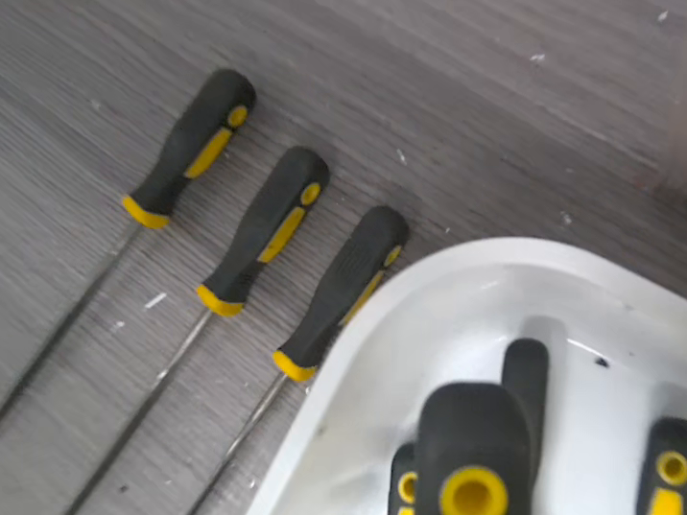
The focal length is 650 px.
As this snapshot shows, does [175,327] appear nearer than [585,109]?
No

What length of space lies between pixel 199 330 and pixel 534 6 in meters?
0.162

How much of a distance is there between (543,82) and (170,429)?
0.579 ft

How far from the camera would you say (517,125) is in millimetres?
211

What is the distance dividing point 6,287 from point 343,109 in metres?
0.155

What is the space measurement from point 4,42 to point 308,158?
0.163m

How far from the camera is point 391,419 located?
181 mm

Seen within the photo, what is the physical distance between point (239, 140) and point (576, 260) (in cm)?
15.5

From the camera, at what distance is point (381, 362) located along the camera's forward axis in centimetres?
16.1

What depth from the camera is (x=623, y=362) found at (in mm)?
180

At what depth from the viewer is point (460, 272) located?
0.146m

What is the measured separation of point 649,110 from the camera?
193 mm

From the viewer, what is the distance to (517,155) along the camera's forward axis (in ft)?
0.690

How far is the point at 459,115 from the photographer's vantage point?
0.221 meters

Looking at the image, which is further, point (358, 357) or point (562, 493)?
point (562, 493)

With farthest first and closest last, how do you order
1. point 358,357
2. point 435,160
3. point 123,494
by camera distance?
point 123,494 > point 435,160 > point 358,357

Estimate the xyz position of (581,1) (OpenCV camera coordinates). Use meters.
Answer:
(0.081, -0.082, 0.207)

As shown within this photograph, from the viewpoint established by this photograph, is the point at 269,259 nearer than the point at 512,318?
No

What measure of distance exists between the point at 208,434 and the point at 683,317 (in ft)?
0.576

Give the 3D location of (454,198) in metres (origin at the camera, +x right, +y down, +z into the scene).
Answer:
(0.039, -0.019, 0.218)

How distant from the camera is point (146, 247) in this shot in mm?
268

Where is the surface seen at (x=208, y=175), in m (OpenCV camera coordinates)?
(-0.047, -0.029, 0.260)

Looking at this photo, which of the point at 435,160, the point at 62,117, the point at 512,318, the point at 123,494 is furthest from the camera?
the point at 62,117
